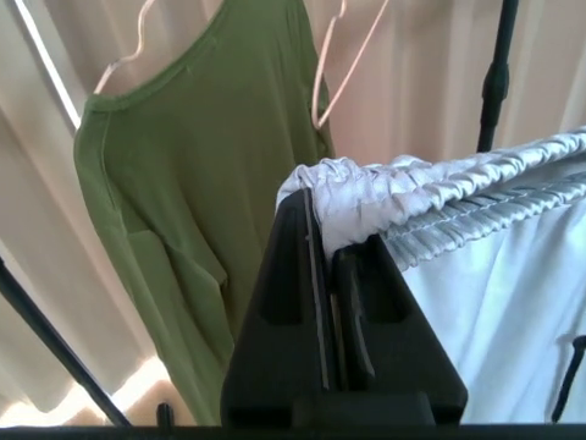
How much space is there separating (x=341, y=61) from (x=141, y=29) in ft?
1.168

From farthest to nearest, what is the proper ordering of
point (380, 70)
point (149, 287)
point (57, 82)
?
point (380, 70)
point (57, 82)
point (149, 287)

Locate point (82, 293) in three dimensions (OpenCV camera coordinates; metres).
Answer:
(-0.468, 0.165, 0.870)

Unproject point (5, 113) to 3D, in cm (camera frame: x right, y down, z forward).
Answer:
(-46.3, -17.2, 62.6)

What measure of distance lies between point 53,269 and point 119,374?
0.397m

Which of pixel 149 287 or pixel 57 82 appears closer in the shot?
pixel 149 287

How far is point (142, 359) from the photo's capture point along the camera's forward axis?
1.054 metres

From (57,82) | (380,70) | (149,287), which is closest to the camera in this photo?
(149,287)

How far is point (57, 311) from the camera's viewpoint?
875 millimetres

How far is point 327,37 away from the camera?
700 millimetres

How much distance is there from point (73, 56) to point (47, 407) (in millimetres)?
941

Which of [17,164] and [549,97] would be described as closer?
[17,164]

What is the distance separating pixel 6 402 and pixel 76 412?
172 millimetres

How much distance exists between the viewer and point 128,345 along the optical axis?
3.289 feet

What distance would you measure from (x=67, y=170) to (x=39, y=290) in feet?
0.975

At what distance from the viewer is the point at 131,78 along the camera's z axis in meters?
0.652

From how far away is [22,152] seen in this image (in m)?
0.666

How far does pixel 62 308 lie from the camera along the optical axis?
87.6cm

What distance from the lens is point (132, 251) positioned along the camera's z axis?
344 millimetres

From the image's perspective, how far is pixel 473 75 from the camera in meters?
0.844

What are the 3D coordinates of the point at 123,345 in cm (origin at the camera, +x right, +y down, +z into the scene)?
(-43.0, 31.9, 99.7)

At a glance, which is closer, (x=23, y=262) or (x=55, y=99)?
(x=55, y=99)

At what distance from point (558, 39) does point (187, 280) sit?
93.1 cm
